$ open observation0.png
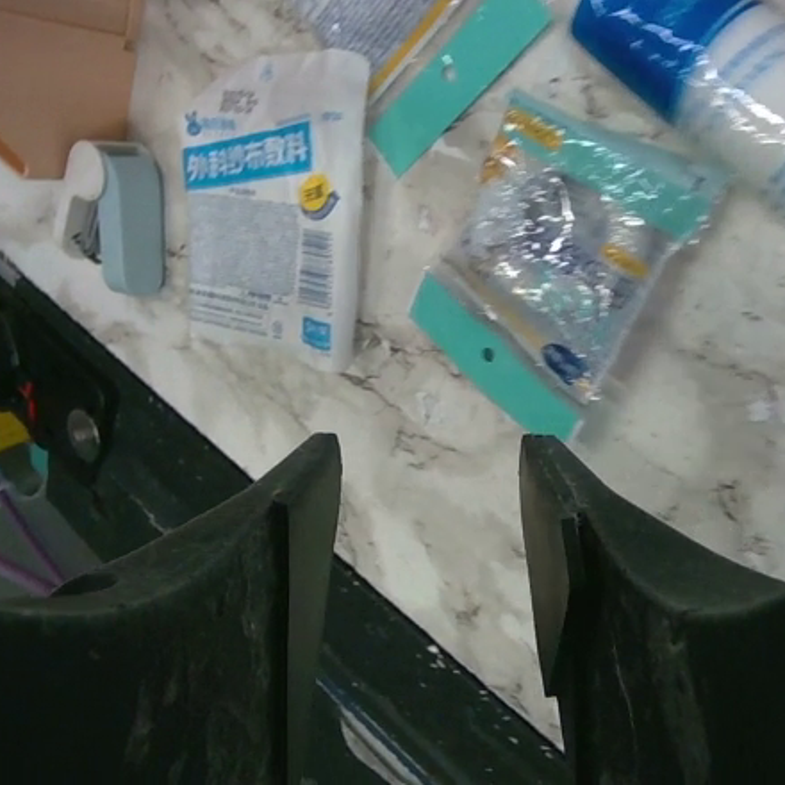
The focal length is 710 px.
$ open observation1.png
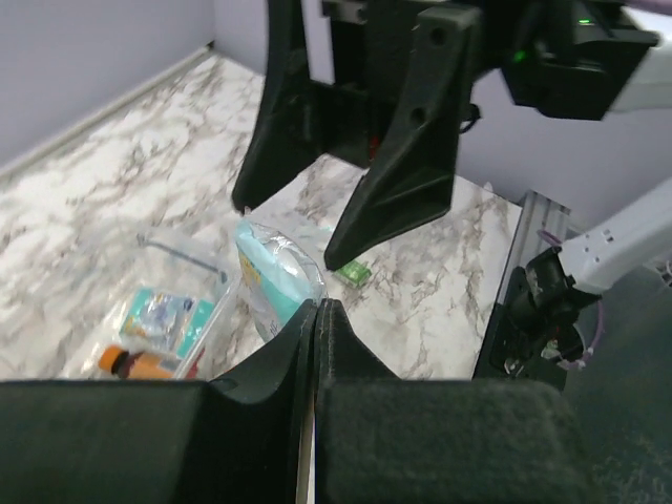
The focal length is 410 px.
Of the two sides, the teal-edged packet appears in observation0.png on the right.
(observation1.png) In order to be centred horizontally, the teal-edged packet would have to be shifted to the right.
